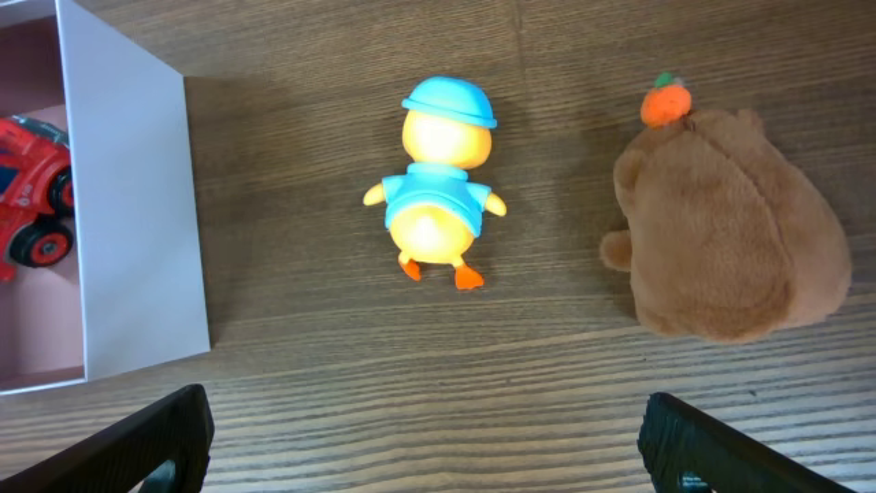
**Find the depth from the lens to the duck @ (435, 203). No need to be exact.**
23 cm.

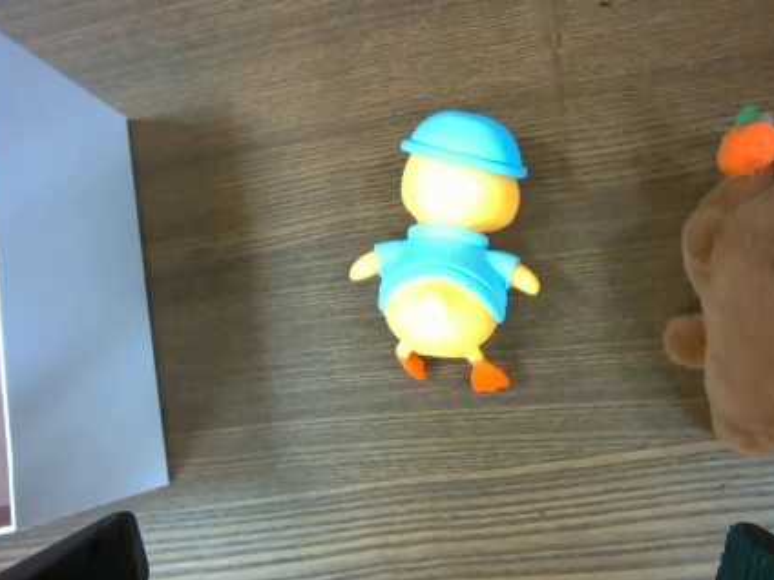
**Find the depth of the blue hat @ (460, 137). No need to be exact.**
24 cm.

